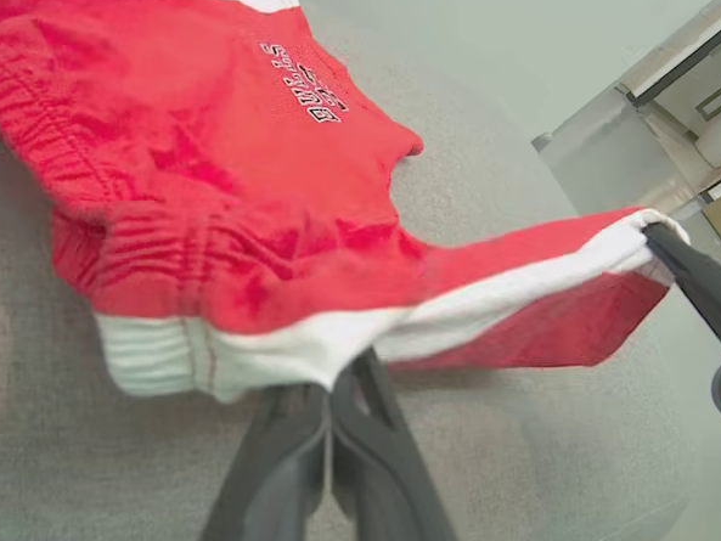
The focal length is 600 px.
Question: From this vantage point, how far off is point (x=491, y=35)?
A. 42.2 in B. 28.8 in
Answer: A

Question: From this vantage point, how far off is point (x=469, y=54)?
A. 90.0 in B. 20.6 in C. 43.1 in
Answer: C

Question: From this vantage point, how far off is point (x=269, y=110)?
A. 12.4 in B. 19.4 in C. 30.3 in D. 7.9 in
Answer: A

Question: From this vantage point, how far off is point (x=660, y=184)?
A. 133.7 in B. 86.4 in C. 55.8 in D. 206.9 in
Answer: A

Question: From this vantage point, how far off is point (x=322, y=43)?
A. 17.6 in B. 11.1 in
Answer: A

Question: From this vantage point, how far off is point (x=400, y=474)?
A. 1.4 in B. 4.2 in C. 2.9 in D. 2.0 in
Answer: C

